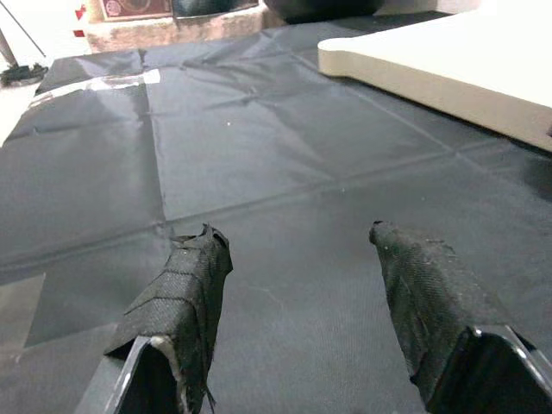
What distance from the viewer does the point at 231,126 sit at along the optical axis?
1.133 feet

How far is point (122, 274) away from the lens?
7.65 inches

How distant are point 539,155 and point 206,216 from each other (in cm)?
26.0

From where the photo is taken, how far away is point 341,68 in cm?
43.9

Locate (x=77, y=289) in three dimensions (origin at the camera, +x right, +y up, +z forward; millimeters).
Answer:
(-109, -45, 187)

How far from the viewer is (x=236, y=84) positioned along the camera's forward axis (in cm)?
44.9

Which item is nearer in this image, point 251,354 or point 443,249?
point 443,249

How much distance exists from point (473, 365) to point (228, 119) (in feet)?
1.086

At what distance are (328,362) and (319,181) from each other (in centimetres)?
14.1

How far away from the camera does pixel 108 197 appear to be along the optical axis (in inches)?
10.10

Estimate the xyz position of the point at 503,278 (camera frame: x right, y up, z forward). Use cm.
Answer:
(11.4, -3.6, 17.7)

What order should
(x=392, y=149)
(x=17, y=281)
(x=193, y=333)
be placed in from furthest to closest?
(x=392, y=149)
(x=17, y=281)
(x=193, y=333)

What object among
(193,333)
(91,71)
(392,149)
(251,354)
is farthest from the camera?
(91,71)

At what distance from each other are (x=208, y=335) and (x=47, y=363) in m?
0.122

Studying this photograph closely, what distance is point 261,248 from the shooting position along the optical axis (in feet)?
0.670

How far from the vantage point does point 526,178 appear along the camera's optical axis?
0.248m

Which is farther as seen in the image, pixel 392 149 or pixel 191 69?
pixel 191 69

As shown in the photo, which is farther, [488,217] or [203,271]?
[488,217]

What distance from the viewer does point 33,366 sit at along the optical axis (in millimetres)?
153

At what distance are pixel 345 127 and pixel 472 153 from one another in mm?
111

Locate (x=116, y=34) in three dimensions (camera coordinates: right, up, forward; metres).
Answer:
(-0.439, 0.467, 0.941)

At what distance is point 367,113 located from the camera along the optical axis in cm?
35.7

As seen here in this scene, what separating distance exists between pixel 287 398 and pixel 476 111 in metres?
0.302
